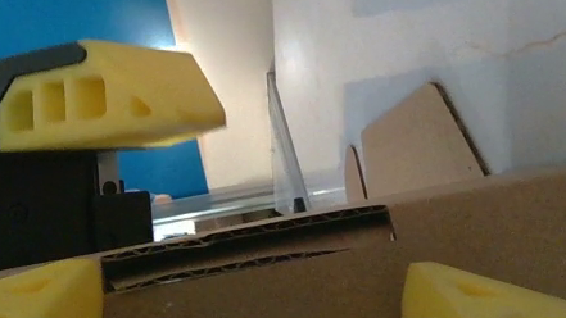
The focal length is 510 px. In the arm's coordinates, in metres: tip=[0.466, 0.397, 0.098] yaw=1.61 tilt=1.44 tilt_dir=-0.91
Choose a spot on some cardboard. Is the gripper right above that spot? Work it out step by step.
Cardboard: pixel (263, 313)
Going straight down, the gripper lands at: (295, 274)
Offset right in the picture ≈ 0.005 m, ignoring height (the point only appears left of the landing spot because of the viewpoint)
Offset up in the picture ≈ -0.007 m
Picture right, in the arm's axes = (cos(yaw), sin(yaw)) = (cos(1.61), sin(1.61)) = (-0.039, 0.999)
Picture up, in the arm's axes = (-sin(yaw), cos(yaw)) = (-0.999, -0.039)
Move = offset right × picture right + offset up × picture up = 0.005 × (-0.039, 0.999) + (-0.007) × (-0.999, -0.039) = (0.007, 0.005) m
Goal = tip + move = (0.466, 0.397) + (0.007, 0.005) = (0.473, 0.402) m
Length of the move = √(0.007² + 0.005²) = 0.009 m
Lined up (within 0.02 m)? 0.009 < 0.02, so yes
